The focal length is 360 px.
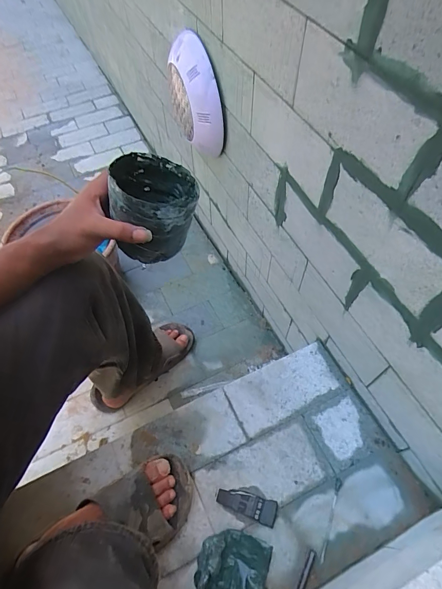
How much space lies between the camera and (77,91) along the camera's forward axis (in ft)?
5.480

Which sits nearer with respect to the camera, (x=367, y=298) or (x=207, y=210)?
(x=367, y=298)

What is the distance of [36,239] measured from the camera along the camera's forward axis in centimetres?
38.1

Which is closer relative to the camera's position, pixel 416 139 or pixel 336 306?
pixel 416 139

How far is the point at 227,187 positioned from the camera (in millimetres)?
793

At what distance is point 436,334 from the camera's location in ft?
1.267

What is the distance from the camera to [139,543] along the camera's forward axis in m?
0.389

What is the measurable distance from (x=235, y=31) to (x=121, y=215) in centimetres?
36.2

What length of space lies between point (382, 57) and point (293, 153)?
0.619ft

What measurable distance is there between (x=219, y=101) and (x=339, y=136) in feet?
1.059

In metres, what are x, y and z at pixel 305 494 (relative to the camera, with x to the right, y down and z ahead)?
(0.127, 0.302, 0.537)

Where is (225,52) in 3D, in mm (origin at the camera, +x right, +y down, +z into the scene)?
(8, -376, 553)

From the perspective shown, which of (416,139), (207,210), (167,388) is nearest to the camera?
(416,139)

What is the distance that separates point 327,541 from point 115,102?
1683 mm

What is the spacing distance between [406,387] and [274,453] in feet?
0.743

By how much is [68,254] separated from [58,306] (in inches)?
2.82

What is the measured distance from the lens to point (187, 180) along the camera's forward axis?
15.32 inches

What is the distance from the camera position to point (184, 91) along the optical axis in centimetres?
65.0

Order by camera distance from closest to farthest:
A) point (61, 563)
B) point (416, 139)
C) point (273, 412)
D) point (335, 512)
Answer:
1. point (416, 139)
2. point (61, 563)
3. point (335, 512)
4. point (273, 412)

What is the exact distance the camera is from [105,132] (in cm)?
145.5

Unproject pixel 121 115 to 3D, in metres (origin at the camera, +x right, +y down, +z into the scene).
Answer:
(-0.418, -0.750, 1.492)

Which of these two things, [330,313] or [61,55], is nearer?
[330,313]

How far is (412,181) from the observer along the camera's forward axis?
335 mm
